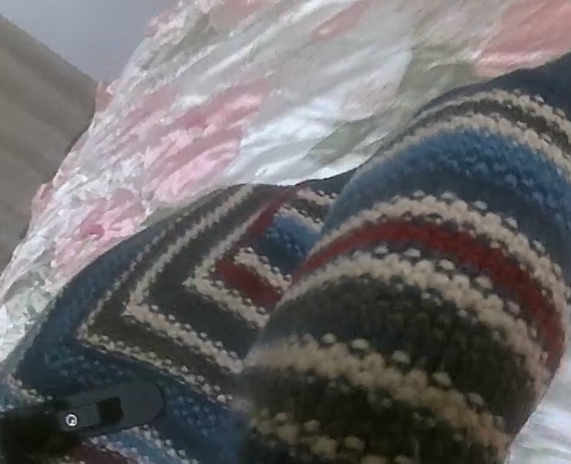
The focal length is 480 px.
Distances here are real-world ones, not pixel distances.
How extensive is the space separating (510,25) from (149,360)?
0.38 metres

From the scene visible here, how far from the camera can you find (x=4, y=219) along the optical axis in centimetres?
120.2

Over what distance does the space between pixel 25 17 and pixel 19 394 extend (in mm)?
1404

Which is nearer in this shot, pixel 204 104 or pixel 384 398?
pixel 384 398

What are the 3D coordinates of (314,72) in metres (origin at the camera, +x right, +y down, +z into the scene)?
(0.026, -0.171, 0.485)

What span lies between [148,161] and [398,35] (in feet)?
1.16

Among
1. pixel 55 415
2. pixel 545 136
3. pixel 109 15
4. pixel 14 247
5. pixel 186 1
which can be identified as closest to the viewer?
pixel 545 136

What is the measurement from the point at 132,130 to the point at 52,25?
0.87 metres

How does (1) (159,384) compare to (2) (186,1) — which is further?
(2) (186,1)

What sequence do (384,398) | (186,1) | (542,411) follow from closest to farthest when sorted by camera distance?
(384,398)
(542,411)
(186,1)

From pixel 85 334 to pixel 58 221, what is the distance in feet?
1.94

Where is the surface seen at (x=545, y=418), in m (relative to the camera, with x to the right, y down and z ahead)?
(0.121, 0.083, 0.183)

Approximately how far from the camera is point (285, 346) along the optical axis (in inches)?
3.89

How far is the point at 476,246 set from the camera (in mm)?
101

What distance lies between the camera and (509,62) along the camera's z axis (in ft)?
1.08

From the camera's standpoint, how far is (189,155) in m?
0.55

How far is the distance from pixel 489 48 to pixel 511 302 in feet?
1.09

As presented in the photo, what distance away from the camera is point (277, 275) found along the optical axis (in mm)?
213

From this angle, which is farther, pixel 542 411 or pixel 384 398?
pixel 542 411

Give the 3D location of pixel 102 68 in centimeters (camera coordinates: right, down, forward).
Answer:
(-60.9, -56.3, 143.2)

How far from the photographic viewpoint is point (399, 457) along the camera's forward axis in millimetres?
76

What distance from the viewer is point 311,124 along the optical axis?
17.06 inches

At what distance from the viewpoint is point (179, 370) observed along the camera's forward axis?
0.605 feet
